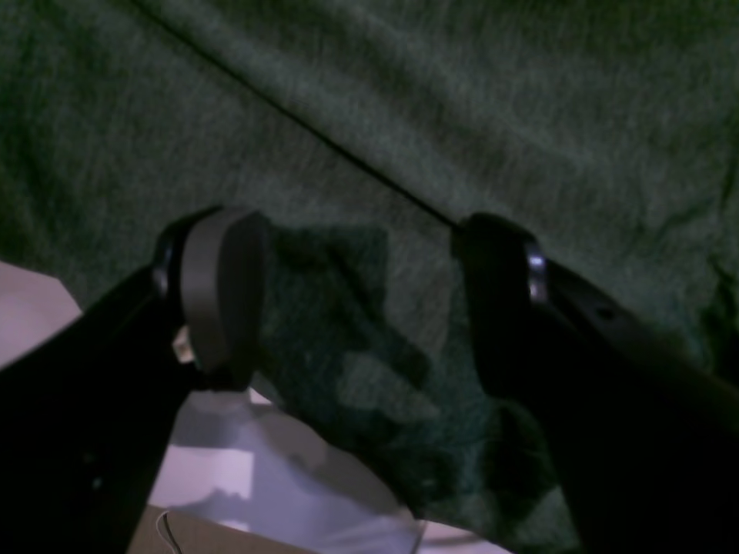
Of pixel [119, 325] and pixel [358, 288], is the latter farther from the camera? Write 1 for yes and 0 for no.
1

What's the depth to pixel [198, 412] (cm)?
Approx. 15.6 centimeters

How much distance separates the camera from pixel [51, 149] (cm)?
Approx. 10.6 centimeters

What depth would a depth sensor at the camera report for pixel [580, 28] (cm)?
Approx. 12.0 centimeters

